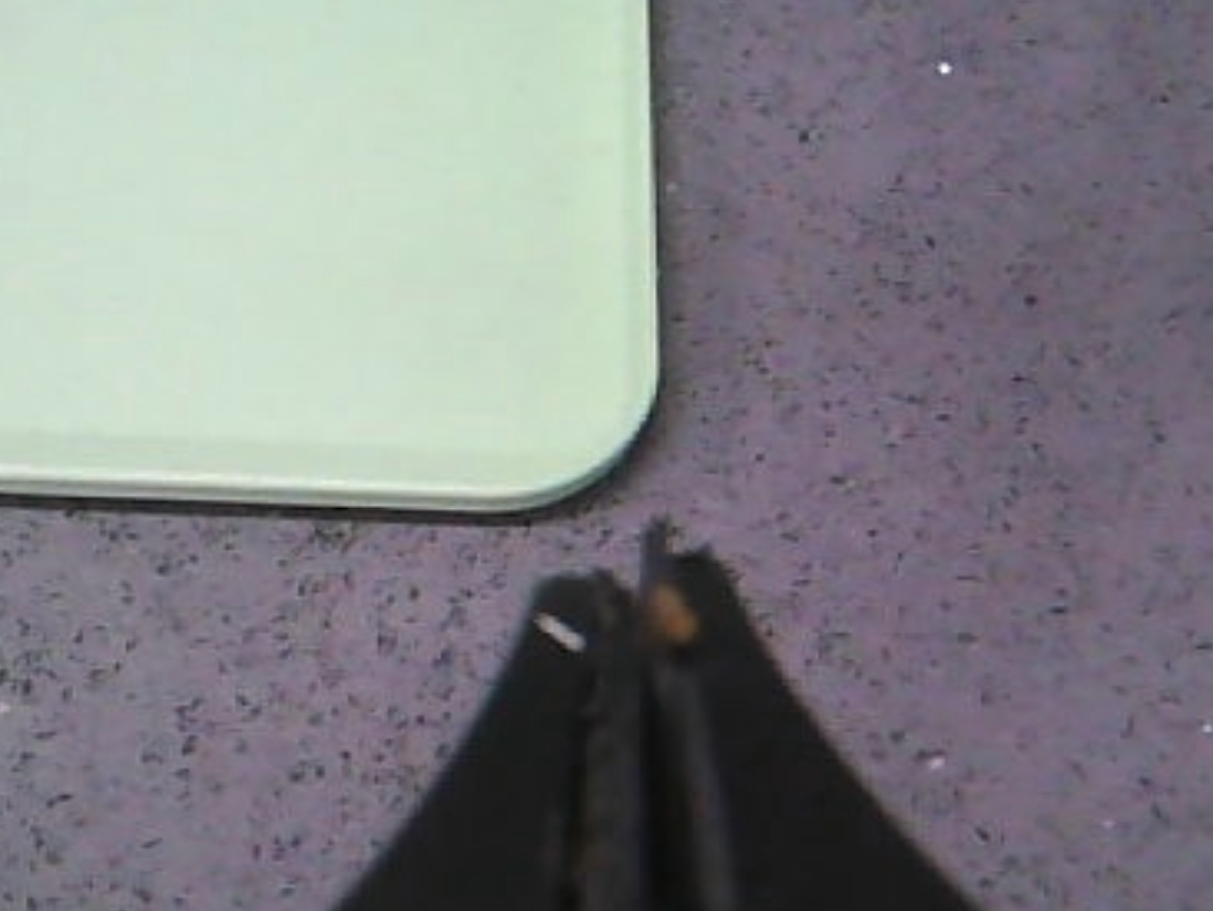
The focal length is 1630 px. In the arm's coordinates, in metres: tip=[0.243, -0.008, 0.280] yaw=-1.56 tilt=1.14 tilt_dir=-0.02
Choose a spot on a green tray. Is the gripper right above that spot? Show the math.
Green tray: at (54, 87)
Spot straight below the gripper: below the image
Gap right in the image: about -0.124 m
Gap up in the image: about 0.241 m
Image right, in the arm's axes = (cos(yaw), sin(yaw)) = (cos(-1.56), sin(-1.56)) = (0.011, -1.000)
Image up, in the arm's axes = (-sin(yaw), cos(yaw)) = (1.000, 0.011)
Move = gap right * image right + gap up * image up = -0.124 * (0.011, -1.000) + 0.241 * (1.000, 0.011) = (0.240, 0.127) m
Goal = tip + move = (0.243, -0.008) + (0.240, 0.127) = (0.483, 0.119) m
Length of the move = sqrt(0.240^2 + 0.127^2) = 0.272 m
Lined up (within 0.02 m)? 0.272 >= 0.02, so no
